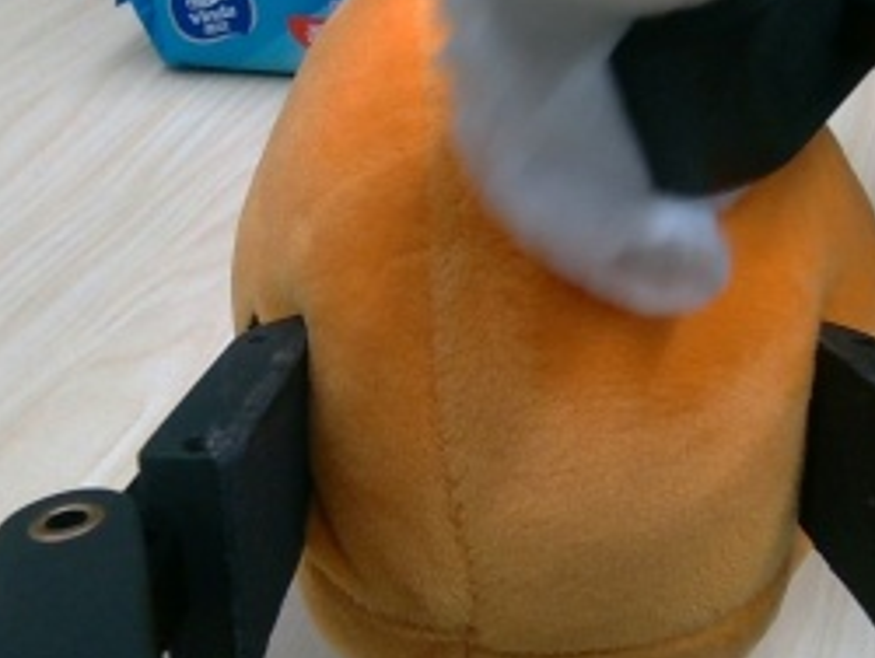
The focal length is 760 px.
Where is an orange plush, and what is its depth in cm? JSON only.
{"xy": [558, 544], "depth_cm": 7.4}
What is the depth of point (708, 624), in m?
0.08
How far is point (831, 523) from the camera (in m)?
0.09
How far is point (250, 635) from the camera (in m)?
0.07
